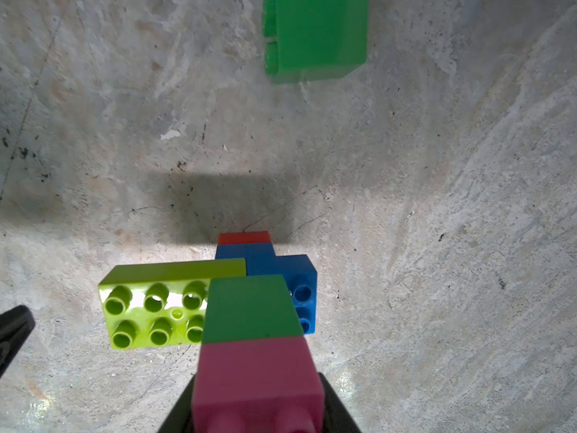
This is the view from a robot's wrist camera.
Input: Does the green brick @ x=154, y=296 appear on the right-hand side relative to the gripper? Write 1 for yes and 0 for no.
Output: 0
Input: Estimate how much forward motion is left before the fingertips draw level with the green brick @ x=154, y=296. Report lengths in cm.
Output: 3.5
